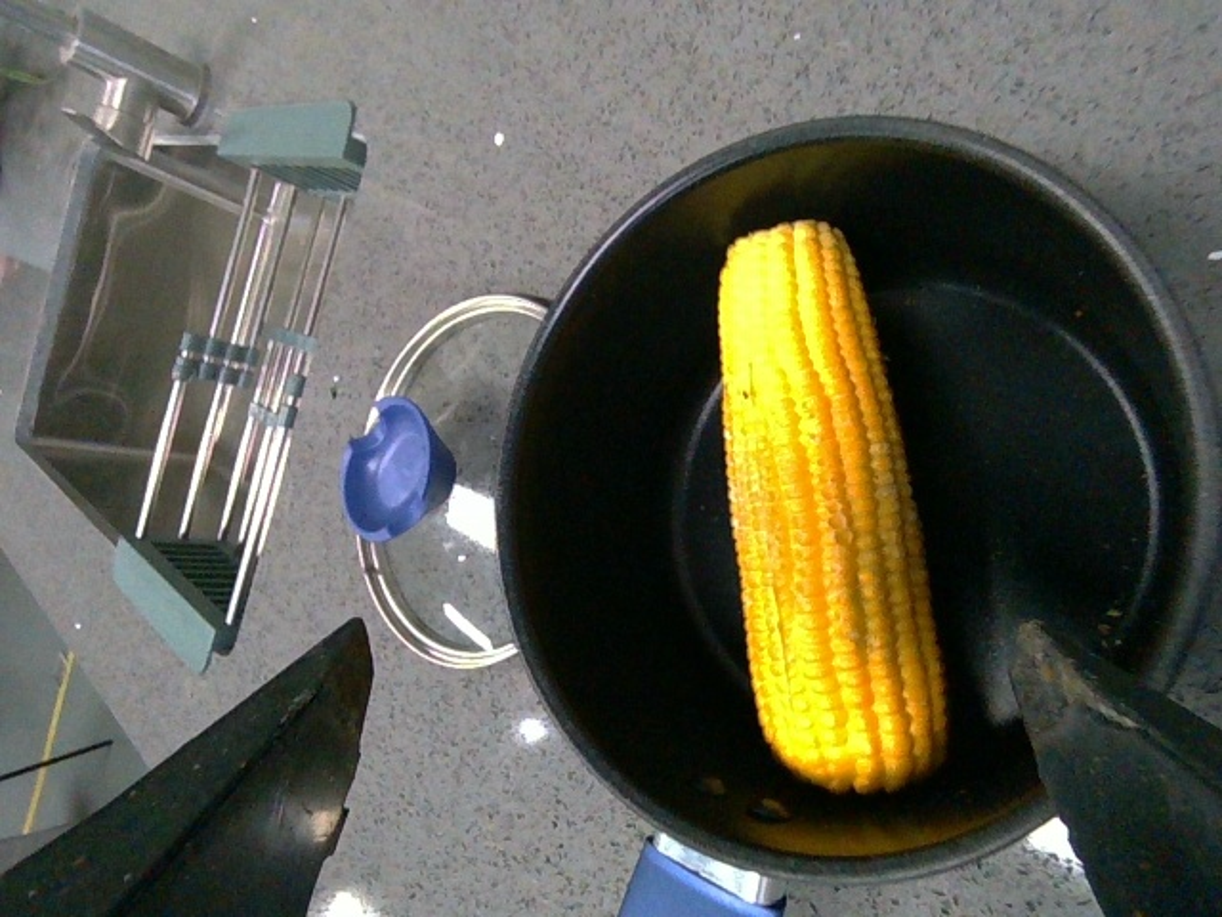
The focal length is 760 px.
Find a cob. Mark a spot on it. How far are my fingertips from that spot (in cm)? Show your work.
Where the fingertips would meet: at (671, 638), depth ~ 10.0 cm
Cob: at (831, 507), depth ~ 19.5 cm
Ahead = object depth - fingertip depth = 19.5 - 10.0 = 9.5 cm
Right of the fingertips ~ 4.8 cm
Down from the fingertips ~ -1.2 cm
Distance = sqrt(ahead**2 + right**2 + down**2) = sqrt(9.5**2 + 4.8**2 + (-1.2)**2) = 10.7 cm
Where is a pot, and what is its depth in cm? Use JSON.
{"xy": [611, 574], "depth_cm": 25.0}
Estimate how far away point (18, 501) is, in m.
0.824
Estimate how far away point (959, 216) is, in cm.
18.1
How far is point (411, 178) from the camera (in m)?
0.423
